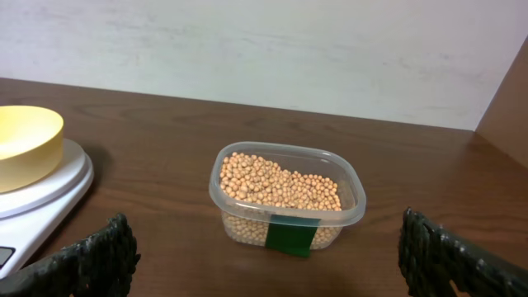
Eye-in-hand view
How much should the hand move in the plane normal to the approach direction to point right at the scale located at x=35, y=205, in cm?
left: 22.8, down: 9.3
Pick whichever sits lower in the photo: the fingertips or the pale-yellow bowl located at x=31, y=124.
the fingertips
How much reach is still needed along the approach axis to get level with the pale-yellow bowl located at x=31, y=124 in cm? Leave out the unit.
22.3
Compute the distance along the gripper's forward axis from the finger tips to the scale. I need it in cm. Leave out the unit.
14.4
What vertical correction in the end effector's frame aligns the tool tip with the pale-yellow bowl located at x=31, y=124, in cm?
down: 3.4
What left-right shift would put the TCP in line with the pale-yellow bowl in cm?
left: 27.4
